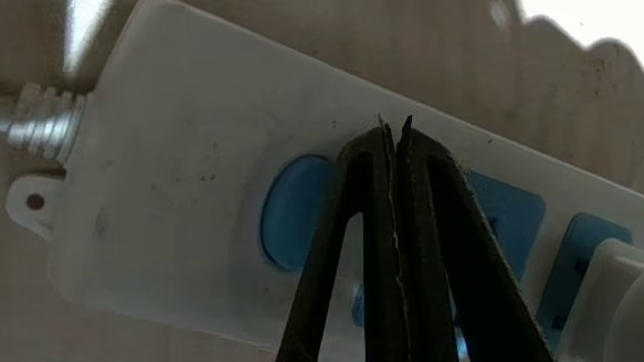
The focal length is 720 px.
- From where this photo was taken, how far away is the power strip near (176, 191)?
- 13.8 cm
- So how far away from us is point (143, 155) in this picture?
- 13.6 cm
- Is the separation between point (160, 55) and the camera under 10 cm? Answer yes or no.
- no
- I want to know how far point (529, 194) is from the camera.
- 16.0 cm
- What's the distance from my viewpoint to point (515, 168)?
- 15.8 cm
